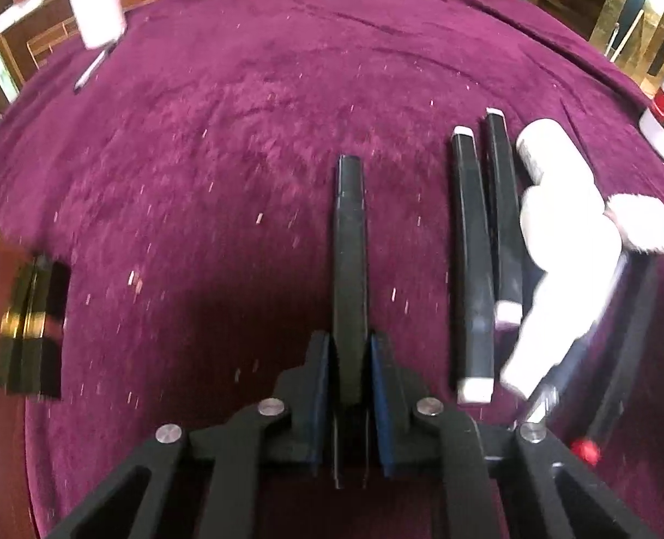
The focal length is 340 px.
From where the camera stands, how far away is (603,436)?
3.67 inches

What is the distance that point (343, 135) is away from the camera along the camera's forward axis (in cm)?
18.5

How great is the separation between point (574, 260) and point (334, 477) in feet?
0.43

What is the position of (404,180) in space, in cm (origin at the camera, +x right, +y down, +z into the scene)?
(3.8, -4.7, 16.9)

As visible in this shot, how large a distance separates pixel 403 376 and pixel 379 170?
0.379 ft

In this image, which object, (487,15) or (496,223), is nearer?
(496,223)

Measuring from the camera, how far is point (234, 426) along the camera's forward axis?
73 millimetres

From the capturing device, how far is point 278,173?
0.17 m

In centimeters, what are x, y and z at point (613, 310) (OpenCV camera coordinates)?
(14.9, 2.4, 13.1)

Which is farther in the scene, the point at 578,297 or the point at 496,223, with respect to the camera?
the point at 496,223

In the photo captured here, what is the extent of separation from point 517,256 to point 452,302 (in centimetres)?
3.7

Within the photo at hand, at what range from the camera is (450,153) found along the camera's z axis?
179 mm

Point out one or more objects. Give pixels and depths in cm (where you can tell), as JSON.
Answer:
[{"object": "purple tablecloth", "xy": [271, 117], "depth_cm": 19.4}, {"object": "black marker", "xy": [350, 259], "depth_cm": 13.6}, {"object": "pink fluffy pouch", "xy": [647, 229]}, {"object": "pink tumbler", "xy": [94, 3]}, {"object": "white tube", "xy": [560, 292], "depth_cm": 11.5}]

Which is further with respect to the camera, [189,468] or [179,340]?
[179,340]

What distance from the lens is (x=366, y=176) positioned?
170 mm

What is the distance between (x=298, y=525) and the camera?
0.316ft

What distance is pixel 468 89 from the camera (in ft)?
0.72

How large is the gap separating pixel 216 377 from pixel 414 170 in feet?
0.46
